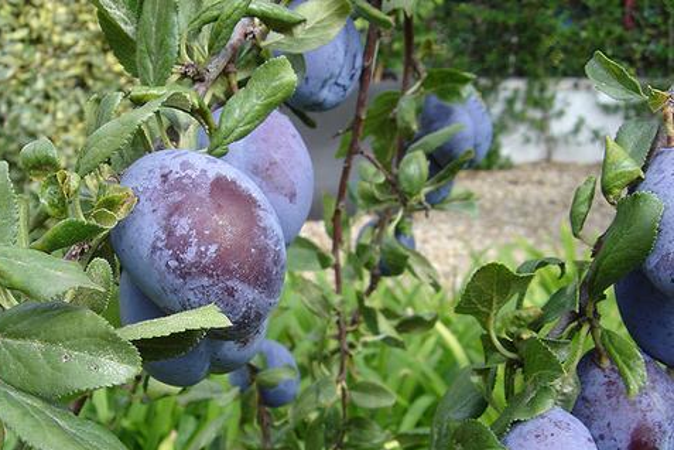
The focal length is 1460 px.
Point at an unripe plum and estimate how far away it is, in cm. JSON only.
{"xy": [201, 238], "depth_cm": 40.4}
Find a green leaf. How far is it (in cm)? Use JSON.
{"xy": [68, 437], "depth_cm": 35.7}
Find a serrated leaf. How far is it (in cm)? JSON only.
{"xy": [17, 270], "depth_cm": 35.5}
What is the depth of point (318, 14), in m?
0.52
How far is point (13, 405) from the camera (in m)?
0.36
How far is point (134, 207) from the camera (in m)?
0.41
